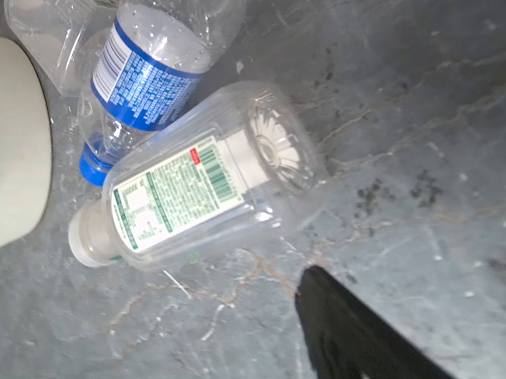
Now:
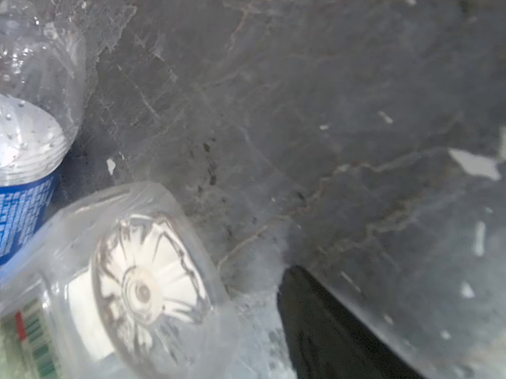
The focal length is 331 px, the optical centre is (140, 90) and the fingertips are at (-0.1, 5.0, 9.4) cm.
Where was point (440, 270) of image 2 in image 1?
out of view
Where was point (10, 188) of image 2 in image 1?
[186, 74]
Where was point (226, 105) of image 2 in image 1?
[351, 18]
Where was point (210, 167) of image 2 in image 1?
[329, 66]
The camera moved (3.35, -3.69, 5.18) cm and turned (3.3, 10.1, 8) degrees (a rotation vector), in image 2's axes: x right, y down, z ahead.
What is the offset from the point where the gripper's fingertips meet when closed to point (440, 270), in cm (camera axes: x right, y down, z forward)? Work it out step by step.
In image 1: out of view, so can't triangulate
Estimated depth ≈ 8.4 cm
Right of the camera ≈ 7.7 cm
Down from the camera ≈ 4.3 cm
Offset = (right, down, depth) − fingertips = (7.7, 4.3, 8.4) − (-0.1, 5.0, 9.4) = (7.8, -0.7, -1.0) cm
If I closed now, would that point be between the fingertips? no
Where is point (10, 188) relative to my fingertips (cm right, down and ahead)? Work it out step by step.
In image 1: (186, 74)
Lens distortion: small
Corrected for the turn = (186, 74) rotated by (-3.3, -10.1, -8) degrees = (126, 91)
Shift in x = 126 − 10 = 116 px
Pixels from centre = 126 − 140 = -14 px
Depth = (focal length × move right − pixels from centre × move ahead) ÷ shift = (331 × 3.35 − (-14) × 5.18) ÷ 116 = (1108.85 − (-72.52)) ÷ 116 = 1181.37 ÷ 116 = 10.2 cm
Right of the camera ≈ -4.0 cm
Down from the camera ≈ 2.8 cm
Offset = (right, down, depth) − fingertips = (-4.0, 2.8, 10.2) − (-0.1, 5.0, 9.4) = (-3.9, -2.2, 0.8) cm
If I closed now, would that point be between the fingertips? no
